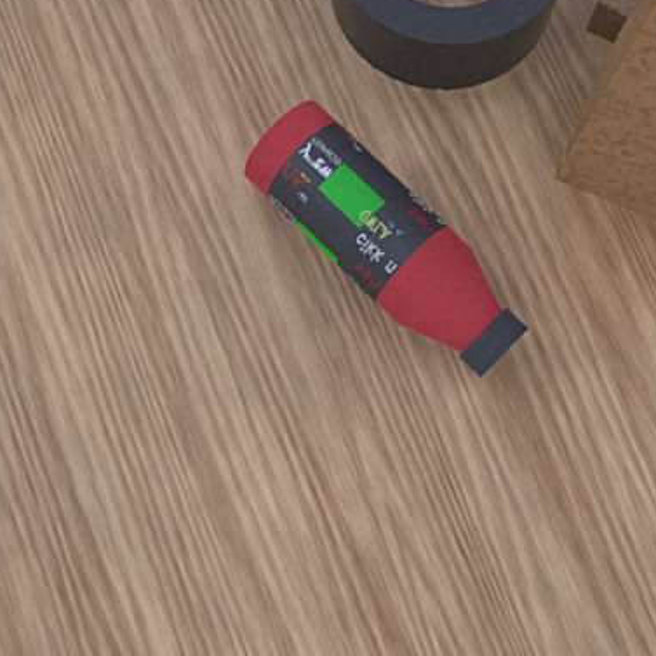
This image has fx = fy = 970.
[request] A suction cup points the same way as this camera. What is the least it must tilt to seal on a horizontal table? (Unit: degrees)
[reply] 10
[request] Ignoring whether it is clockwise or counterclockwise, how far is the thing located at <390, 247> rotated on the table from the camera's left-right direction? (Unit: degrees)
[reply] 45
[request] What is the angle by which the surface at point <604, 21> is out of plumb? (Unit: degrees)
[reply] 0
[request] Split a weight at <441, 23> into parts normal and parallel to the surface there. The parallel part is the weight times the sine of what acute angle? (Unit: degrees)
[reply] 0
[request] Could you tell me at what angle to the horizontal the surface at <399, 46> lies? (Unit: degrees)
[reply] 90
